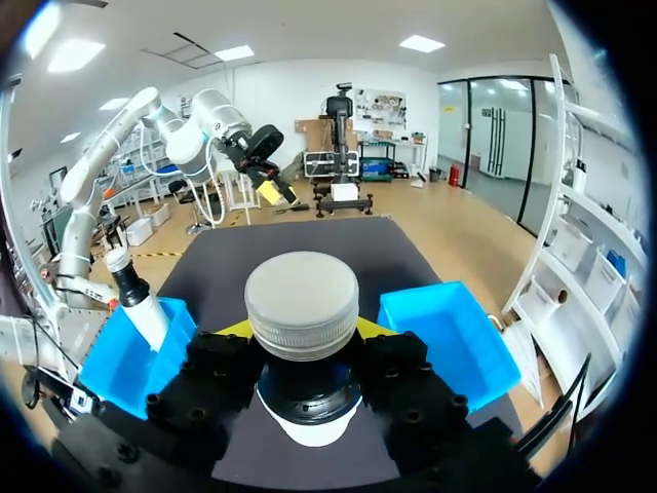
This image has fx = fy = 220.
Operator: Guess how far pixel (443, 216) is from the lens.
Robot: Approximately 2.48 metres
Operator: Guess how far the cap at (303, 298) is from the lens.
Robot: Approximately 0.08 metres
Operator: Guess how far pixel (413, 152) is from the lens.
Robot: Approximately 4.10 metres
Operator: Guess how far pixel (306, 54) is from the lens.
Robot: Approximately 2.99 metres
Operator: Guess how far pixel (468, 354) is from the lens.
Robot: Approximately 0.26 metres
